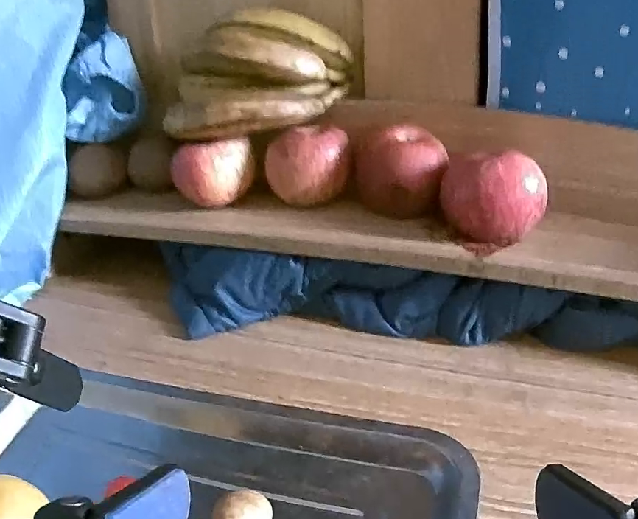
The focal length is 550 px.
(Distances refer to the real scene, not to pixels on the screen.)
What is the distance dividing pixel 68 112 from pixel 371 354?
35.0cm

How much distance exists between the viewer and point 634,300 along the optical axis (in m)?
0.30

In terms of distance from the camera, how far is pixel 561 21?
1.114ft

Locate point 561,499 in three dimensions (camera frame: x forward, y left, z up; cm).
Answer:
(10.1, -5.2, -5.0)

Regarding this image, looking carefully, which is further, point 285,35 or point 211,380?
point 285,35

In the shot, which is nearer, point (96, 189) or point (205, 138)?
point (205, 138)

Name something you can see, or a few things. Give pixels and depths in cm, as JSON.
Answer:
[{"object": "small brown fruit", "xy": [244, 517], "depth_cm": 22.9}]

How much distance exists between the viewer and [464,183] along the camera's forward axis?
330 mm

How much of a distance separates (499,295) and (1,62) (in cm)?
44.2

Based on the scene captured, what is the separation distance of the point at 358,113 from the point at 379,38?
0.06m

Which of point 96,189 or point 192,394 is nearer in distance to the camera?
point 192,394

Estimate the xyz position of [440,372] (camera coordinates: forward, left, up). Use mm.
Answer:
(336, -76, -70)

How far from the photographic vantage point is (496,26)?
36.6cm

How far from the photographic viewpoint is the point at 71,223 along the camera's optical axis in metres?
0.44

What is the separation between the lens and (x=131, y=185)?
0.48 m

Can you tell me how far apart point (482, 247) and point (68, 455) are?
11.28 inches

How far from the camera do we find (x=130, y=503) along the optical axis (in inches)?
3.63

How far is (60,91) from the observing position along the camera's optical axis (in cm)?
43.8
